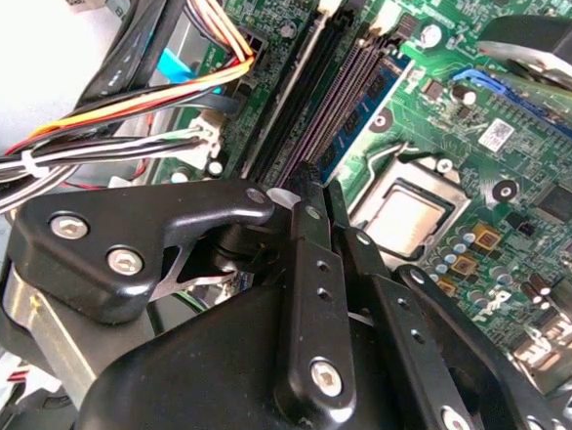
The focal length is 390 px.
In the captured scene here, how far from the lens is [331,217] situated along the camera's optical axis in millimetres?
141

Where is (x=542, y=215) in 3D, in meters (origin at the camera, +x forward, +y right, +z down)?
(0.198, 0.132, 0.000)

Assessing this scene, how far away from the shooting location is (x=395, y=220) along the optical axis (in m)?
0.19

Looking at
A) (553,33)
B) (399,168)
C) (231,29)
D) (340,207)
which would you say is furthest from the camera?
(399,168)

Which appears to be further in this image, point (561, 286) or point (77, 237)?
point (561, 286)

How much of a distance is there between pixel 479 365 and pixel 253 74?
0.13 metres

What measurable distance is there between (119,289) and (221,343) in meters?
0.02

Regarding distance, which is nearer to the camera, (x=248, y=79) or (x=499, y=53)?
(x=499, y=53)

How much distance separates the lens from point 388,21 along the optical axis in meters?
0.14

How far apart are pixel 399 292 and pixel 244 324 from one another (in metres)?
0.04

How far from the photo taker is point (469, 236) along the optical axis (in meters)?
0.20

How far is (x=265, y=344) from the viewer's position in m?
0.08

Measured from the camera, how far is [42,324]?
7.2 cm

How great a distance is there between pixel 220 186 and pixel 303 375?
0.06 metres

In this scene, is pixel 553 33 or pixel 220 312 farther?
pixel 553 33

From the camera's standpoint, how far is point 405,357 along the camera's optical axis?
0.258ft

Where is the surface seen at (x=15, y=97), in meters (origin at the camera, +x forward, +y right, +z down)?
(0.185, -0.131, -0.057)

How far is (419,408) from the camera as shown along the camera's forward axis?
0.07 m

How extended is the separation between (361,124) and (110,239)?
111 mm

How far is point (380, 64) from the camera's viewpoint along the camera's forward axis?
0.16 m

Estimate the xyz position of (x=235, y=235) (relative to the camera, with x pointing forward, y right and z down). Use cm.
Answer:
(11.3, -1.5, 0.6)

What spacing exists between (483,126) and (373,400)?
14.6cm

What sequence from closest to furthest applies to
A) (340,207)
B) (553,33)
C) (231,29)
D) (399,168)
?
(553,33), (231,29), (340,207), (399,168)
